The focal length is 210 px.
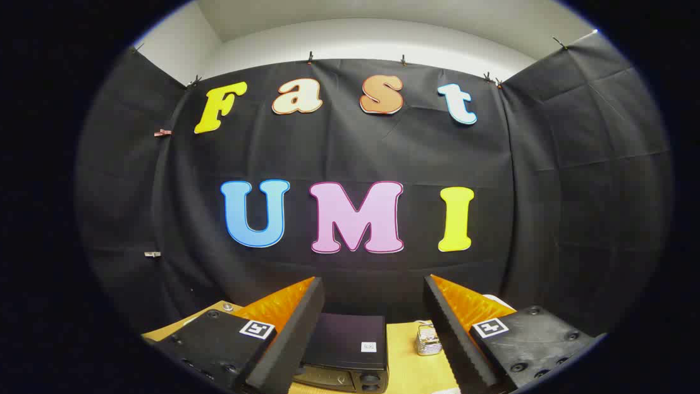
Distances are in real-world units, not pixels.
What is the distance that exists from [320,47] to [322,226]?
1.134 meters

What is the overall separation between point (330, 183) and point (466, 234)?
61.0 centimetres

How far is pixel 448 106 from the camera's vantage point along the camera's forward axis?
0.809 metres

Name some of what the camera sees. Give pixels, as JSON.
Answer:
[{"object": "pale wooden table", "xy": [407, 370]}]

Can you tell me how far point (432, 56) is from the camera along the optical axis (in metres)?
0.877

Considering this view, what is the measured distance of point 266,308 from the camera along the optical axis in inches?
3.71

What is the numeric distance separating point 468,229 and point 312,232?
63.7 cm

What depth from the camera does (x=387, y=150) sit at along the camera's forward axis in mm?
796

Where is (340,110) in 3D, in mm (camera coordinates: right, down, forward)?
(-49, -422, 813)

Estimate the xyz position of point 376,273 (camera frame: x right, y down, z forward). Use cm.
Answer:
(9.6, 33.9, 74.6)

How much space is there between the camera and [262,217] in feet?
2.584

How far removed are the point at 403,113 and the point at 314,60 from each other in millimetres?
591

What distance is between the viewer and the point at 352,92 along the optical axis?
2.704 ft

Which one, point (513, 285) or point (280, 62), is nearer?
point (513, 285)

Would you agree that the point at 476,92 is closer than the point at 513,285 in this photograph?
No

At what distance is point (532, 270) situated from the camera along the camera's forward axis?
61.4 centimetres

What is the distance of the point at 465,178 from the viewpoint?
0.778 m
